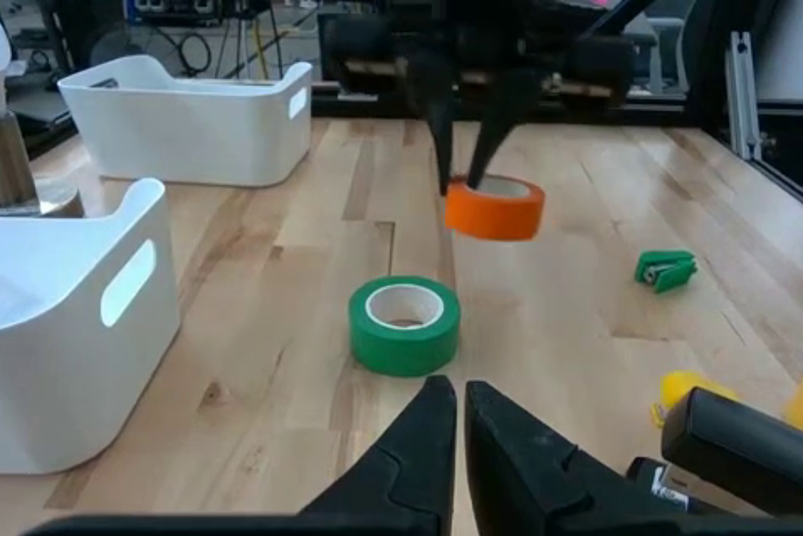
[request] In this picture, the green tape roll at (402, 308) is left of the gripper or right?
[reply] left
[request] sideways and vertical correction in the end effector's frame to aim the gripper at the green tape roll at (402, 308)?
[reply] left 1.5 cm, down 5.3 cm
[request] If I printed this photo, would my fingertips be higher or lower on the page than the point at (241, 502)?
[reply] higher
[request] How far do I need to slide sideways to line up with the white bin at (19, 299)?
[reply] left 24.0 cm
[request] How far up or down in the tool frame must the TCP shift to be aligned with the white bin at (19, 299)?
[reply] down 4.8 cm
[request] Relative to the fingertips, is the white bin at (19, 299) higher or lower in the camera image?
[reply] higher
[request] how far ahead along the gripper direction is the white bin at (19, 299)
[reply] 20.2 cm
